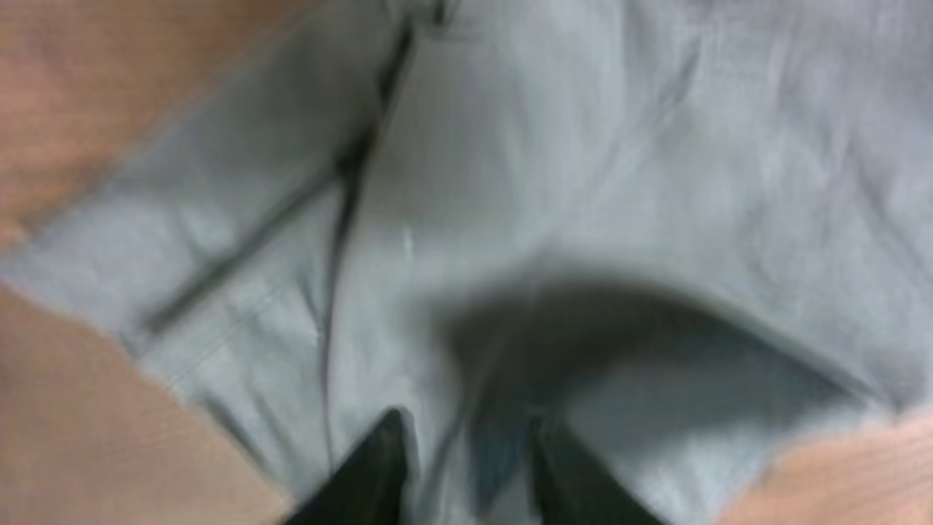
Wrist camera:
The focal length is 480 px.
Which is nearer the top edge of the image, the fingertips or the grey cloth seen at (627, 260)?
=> The grey cloth seen at (627, 260).
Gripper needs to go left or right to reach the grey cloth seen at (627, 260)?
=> Right.
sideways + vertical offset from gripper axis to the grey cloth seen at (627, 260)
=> 78 millimetres right; 29 millimetres down.
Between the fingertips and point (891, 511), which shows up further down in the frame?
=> Point (891, 511).
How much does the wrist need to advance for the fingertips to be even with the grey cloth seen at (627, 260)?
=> 140 millimetres.
